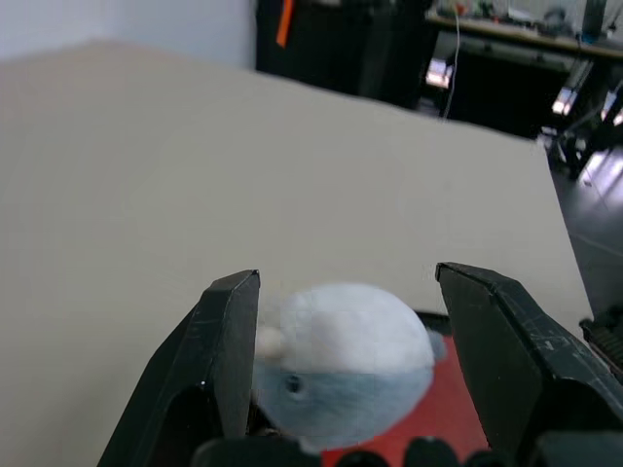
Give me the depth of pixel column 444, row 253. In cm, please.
That's 30.0cm.
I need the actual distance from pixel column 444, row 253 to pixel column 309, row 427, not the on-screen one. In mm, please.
About 208mm.
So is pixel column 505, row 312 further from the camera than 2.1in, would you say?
Yes
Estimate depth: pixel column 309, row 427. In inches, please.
Roughly 5.1in from the viewpoint.
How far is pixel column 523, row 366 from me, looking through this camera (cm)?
Maybe 6.6cm.
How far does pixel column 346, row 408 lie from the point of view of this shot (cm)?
About 12.7cm.
